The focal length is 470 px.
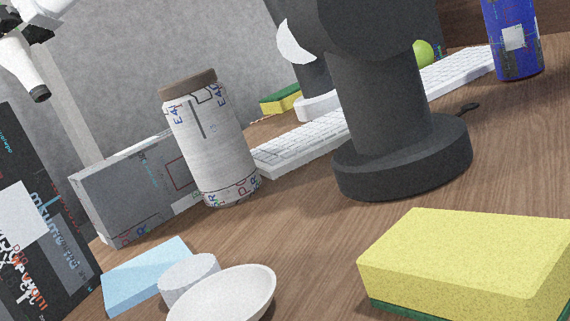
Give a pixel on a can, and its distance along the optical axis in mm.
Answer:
[510, 22], 551 mm

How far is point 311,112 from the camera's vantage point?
2.468 ft

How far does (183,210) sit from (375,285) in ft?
1.165

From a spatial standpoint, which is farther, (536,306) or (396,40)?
(396,40)

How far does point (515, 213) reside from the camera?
31.4 cm

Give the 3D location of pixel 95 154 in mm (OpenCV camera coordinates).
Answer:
(-1071, -33, 2631)

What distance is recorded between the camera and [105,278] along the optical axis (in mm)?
437

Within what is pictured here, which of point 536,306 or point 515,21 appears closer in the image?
point 536,306

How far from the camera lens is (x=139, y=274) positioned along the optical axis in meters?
0.416

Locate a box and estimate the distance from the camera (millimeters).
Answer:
[136,189], 536 millimeters

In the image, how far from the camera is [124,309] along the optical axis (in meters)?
0.380

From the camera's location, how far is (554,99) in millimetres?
480

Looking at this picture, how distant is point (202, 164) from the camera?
1.672 ft

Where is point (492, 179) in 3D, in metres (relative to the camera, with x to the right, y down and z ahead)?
(0.161, 0.015, 0.369)

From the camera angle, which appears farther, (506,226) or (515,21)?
(515,21)

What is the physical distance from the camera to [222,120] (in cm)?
50.4

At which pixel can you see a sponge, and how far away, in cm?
(480, 274), 21.6 cm

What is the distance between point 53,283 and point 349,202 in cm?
27.1

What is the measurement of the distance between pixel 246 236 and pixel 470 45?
648mm

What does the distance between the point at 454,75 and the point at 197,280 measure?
18.48 inches

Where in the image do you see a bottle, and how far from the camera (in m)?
(10,44), 0.759 m
